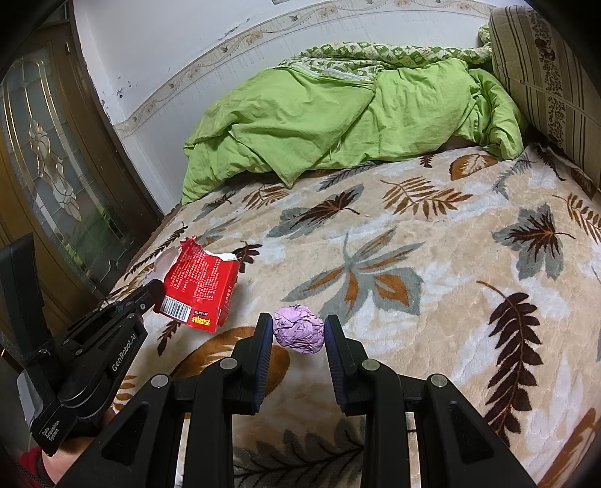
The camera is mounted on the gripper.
Is it the bed at (432, 263) or the purple wad at (299, 333) that's farther from the camera?
=> The bed is more distant.
Which would the camera see as farther away: the spot at (327, 103) or the spot at (168, 163)?
=> The spot at (168, 163), by depth.
which is deeper the spot at (304, 66) or the spot at (273, 254)
=> The spot at (304, 66), it's more distant.
Give the 3D distance separating the spot at (273, 254) and the purple wad at (299, 333).
=> roughly 23.4 cm
The spot at (219, 117) is further than the spot at (318, 223) by how much?
=> Just about 17.3 cm.
Could you estimate how far the spot at (372, 313) is from the camera?
=> It's 21.4 cm away.
